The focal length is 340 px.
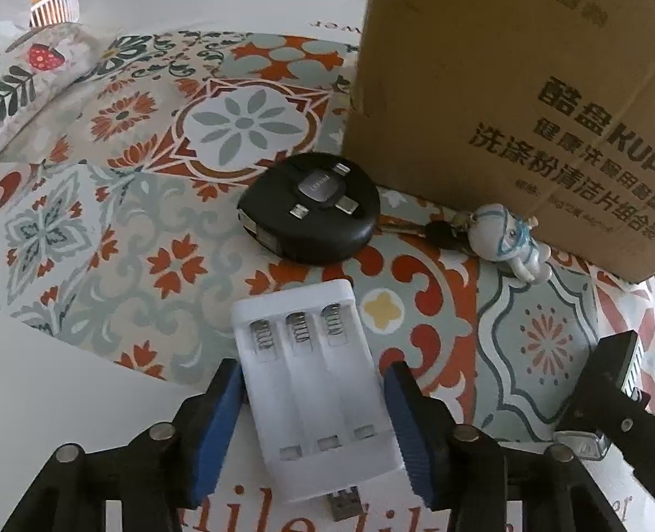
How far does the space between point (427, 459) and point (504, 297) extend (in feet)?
0.362

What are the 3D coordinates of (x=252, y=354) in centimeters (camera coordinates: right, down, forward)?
(-2.7, 3.2, 11.6)

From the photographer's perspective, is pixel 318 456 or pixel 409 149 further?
pixel 409 149

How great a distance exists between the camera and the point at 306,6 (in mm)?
306

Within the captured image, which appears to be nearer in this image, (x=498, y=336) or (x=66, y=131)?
(x=498, y=336)

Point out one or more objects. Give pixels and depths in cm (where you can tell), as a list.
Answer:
- tall cardboard box (510, 91): 10.1 cm
- white basket (53, 3)
- white figurine keychain (510, 240): 13.7 cm
- patterned tablecloth (141, 251): 14.1 cm
- white battery charger (312, 394): 11.3 cm
- round black cable reel (309, 210)

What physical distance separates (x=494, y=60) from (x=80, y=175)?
0.218m

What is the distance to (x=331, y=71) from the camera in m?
0.229

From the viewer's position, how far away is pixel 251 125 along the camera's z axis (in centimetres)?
18.8

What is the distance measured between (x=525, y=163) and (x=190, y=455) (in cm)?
16.3

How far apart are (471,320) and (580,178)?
0.087 metres

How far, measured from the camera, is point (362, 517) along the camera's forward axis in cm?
10.1

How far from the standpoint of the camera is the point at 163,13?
0.944 feet

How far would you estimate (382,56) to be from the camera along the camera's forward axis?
106 mm

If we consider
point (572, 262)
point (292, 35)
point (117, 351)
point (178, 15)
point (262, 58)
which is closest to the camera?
point (117, 351)

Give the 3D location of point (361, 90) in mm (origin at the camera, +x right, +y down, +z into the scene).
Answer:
(14, -71, 122)

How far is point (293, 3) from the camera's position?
31.0 centimetres

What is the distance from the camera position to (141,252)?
14.1 centimetres
